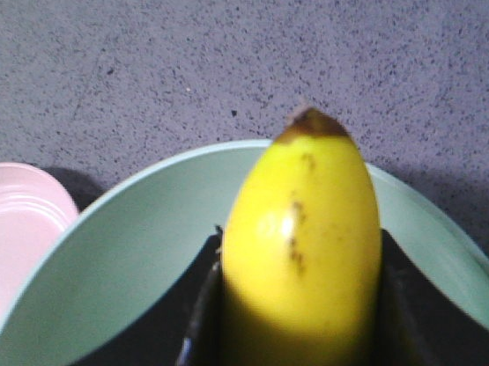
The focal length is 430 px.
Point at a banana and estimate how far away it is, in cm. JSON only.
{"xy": [302, 243], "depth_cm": 8.5}
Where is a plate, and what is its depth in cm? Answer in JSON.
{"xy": [38, 211], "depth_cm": 30.8}
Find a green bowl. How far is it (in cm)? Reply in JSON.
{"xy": [136, 238], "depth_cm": 20.4}
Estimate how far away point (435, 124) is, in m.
0.26
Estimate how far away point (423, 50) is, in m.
0.29
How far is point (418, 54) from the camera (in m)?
0.29
